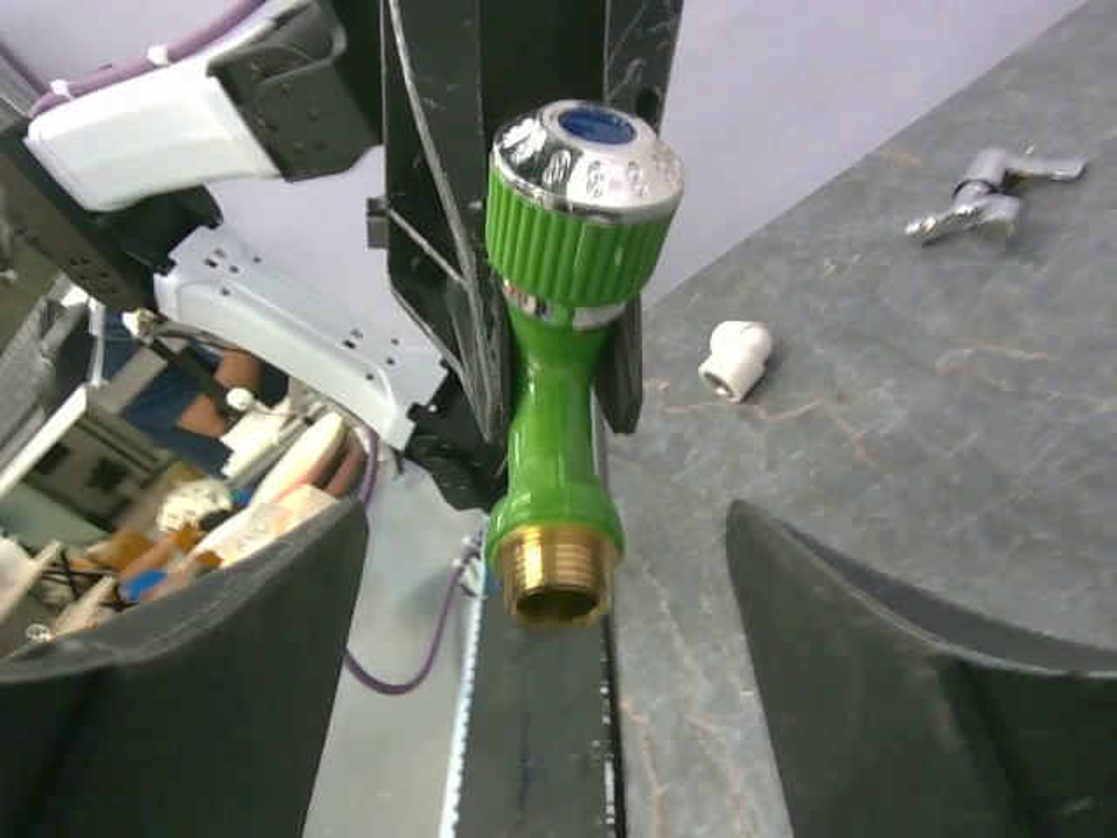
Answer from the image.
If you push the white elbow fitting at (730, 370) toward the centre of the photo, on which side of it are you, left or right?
right
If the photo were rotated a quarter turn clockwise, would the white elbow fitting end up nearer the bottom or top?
bottom
